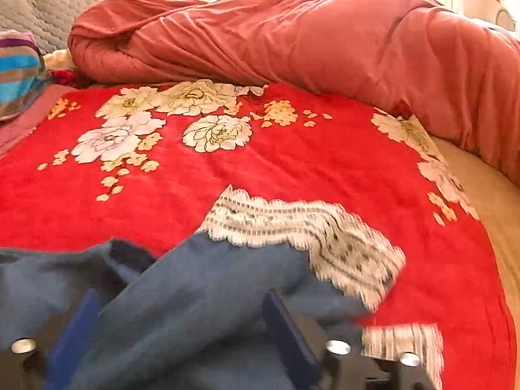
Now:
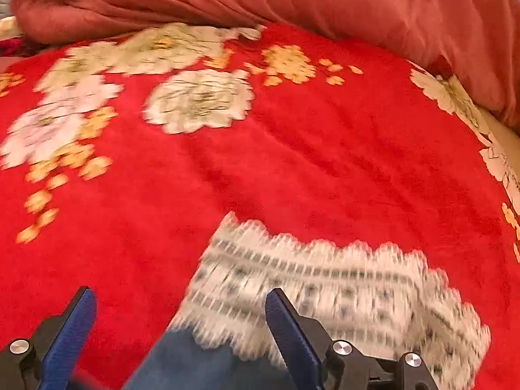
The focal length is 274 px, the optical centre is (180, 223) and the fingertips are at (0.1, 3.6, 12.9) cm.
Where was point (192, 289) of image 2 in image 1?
[207, 217]
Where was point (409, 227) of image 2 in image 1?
[347, 206]
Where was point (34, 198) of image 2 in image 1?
[107, 180]
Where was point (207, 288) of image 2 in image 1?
[215, 217]
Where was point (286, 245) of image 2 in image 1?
[259, 200]
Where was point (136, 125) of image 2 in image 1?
[176, 145]
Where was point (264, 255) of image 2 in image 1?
[247, 204]
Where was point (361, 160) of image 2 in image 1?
[318, 170]
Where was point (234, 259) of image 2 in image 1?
[230, 205]
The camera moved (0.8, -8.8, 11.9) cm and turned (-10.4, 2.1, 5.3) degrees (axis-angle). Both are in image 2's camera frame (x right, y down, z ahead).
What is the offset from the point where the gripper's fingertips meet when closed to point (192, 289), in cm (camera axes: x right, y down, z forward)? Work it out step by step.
Same point in image 1: (207, 217)
Lens distortion: small
With the camera's turn undone = (207, 217) rotated by (10.4, -2.1, -5.3) degrees = (194, 165)
Shift in y = 165 − 289 = -124 px
Pixels from centre = 165 − 223 = -58 px
Depth = (focal length × move down − pixels from centre × move ahead) / shift = (274 × (-8.8) − (-58) × 11.9) / (-124) = (-2411.2 − (-690.2)) / (-124) = -1721 / (-124) = 13.9 cm
Right of the camera = (x − centre x) × depth / focal length = (192 − 180) × 13.9 / 274 = 0.6 cm
Down from the camera = (y − centre y) × depth / focal length = (289 − 223) × 13.9 / 274 = 3.3 cm
Offset = (right, down, depth) − fingertips = (0.6, 3.3, 13.9) − (0.1, 3.6, 12.9) = (0.5, -0.3, 1.0) cm
Would closing now pinch that exact spot? maybe
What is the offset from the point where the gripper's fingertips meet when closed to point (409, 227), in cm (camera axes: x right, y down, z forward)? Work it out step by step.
Same point in image 1: (347, 206)
Lens distortion: too large to triangulate
Depth by eye ≈ 13.6 cm
Right of the camera ≈ 15.5 cm
Down from the camera ≈ 0.3 cm
Offset = (right, down, depth) − fingertips = (15.5, 0.3, 13.6) − (0.1, 3.6, 12.9) = (15.4, -3.3, 0.7) cm
Would closing now pinch that exact spot? no
